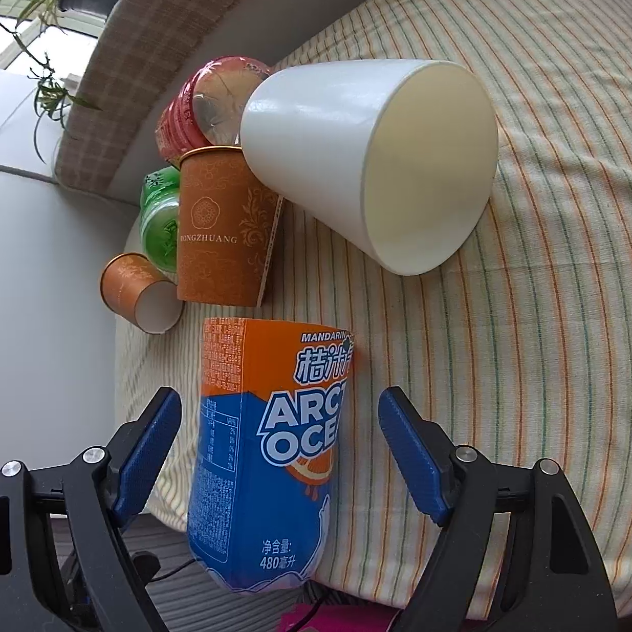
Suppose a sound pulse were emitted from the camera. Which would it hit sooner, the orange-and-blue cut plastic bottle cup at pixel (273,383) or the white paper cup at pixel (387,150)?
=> the white paper cup
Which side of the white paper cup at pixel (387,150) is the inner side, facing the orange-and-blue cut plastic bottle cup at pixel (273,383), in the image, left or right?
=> left
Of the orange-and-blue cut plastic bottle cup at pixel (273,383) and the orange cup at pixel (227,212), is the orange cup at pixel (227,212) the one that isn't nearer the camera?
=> yes
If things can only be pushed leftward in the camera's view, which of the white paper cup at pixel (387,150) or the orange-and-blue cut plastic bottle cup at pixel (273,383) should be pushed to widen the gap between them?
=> the orange-and-blue cut plastic bottle cup
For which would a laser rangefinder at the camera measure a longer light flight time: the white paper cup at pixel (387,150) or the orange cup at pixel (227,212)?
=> the orange cup
